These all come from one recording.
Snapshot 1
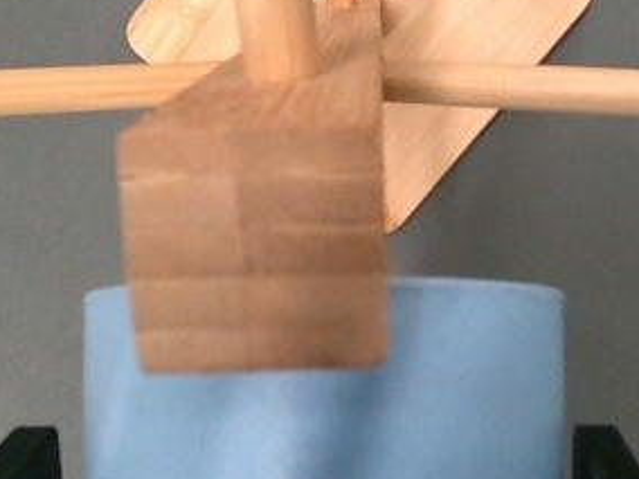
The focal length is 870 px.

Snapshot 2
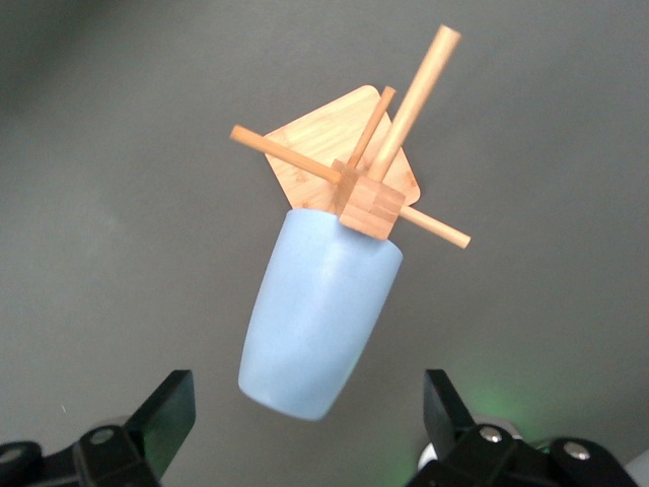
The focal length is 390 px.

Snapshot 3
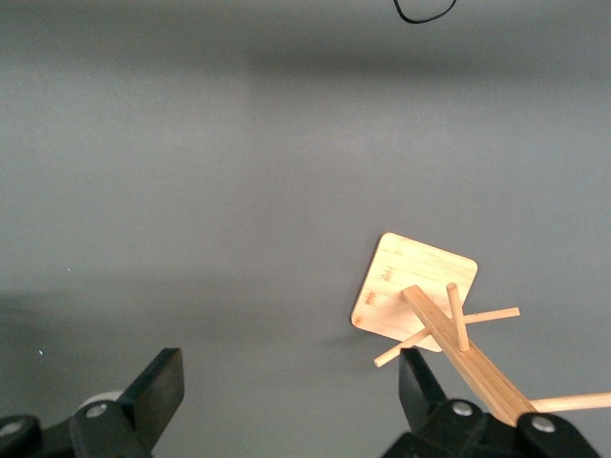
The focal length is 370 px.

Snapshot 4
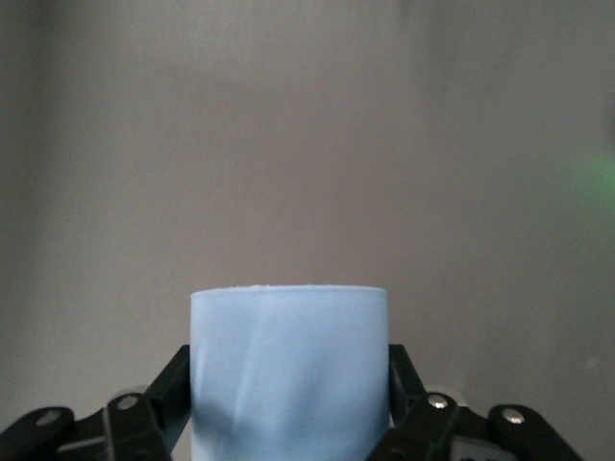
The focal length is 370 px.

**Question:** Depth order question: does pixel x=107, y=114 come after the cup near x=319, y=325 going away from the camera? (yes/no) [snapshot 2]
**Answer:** yes

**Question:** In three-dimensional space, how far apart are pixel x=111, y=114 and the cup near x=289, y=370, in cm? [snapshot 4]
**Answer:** 48.8

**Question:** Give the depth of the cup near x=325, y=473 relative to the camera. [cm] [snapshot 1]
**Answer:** 11.1

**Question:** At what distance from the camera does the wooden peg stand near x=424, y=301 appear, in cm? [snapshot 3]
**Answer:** 51.5

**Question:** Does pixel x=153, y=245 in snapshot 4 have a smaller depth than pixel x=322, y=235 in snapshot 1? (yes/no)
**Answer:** no

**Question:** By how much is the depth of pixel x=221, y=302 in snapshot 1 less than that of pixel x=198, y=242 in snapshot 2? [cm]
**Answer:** 44.7

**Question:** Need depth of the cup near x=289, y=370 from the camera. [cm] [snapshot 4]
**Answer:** 10.7

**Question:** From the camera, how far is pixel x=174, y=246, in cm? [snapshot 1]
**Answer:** 8.2

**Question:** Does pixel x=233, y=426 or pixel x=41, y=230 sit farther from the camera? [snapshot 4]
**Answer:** pixel x=41, y=230

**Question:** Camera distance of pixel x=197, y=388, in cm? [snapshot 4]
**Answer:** 12.3

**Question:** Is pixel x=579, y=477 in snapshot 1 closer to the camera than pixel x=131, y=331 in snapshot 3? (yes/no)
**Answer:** yes

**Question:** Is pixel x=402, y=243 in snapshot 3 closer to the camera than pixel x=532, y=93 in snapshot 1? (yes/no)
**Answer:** no

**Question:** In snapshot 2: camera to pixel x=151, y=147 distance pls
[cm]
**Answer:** 49.9

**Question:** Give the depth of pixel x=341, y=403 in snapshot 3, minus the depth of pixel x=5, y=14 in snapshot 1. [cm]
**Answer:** 20.6

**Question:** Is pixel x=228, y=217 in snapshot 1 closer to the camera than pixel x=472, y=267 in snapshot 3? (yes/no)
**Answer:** yes

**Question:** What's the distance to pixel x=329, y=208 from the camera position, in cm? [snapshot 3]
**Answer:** 57.0

